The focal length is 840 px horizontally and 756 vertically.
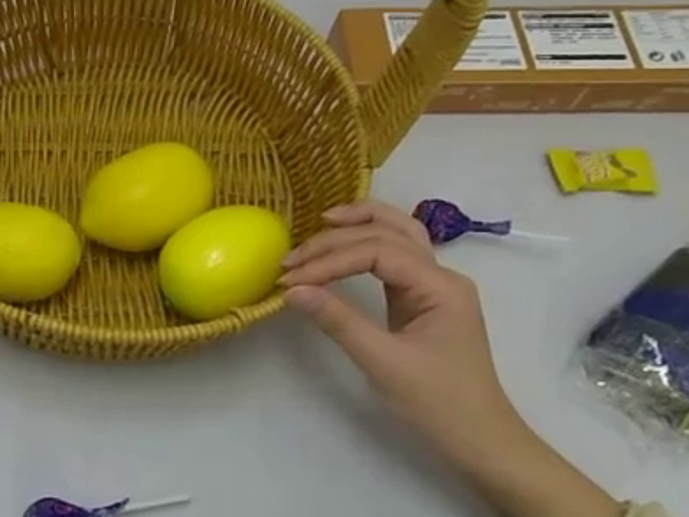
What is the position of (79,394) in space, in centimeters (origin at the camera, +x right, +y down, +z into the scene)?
(-13.2, 7.8, 41.4)

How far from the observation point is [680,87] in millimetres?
580

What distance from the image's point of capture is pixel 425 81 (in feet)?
1.226

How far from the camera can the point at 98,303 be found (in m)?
0.426

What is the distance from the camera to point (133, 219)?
43.1 cm

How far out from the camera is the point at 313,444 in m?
0.433

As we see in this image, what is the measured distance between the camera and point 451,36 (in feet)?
1.166

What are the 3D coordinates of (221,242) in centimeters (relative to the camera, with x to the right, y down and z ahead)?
(-5.8, -0.8, 40.7)

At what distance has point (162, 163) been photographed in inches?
17.14

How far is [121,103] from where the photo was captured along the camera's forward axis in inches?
19.64

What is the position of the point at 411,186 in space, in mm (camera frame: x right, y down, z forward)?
(36, -46, 520)

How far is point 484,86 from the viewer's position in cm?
54.8
